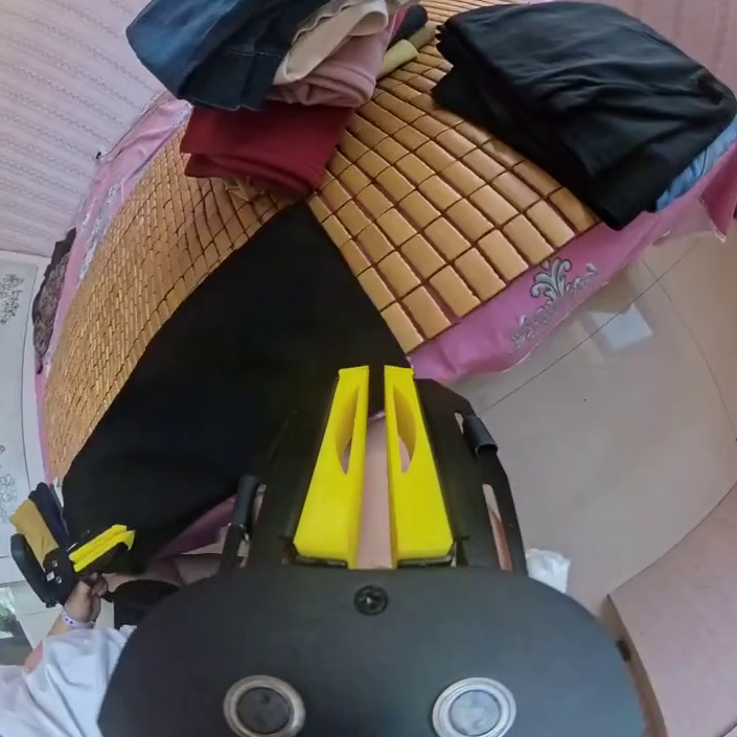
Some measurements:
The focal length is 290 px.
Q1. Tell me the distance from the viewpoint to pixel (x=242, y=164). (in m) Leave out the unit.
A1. 0.262

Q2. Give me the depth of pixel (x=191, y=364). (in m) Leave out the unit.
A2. 0.338

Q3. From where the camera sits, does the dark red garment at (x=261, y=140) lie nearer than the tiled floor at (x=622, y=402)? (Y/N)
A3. Y

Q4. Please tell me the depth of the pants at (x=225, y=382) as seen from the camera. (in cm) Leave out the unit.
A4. 32.1

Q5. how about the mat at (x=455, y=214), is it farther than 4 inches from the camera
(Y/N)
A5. Y

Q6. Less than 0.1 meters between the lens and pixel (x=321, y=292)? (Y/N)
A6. N

